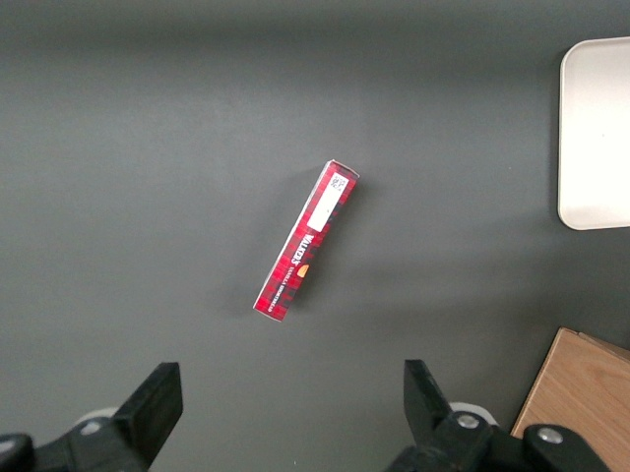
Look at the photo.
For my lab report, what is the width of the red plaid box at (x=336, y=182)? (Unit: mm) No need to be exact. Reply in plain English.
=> Best guess: 39 mm.
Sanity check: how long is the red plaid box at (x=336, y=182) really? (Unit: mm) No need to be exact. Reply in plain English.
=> That's around 216 mm.
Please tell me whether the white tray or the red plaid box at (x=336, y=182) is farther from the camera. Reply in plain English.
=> Probably the white tray.
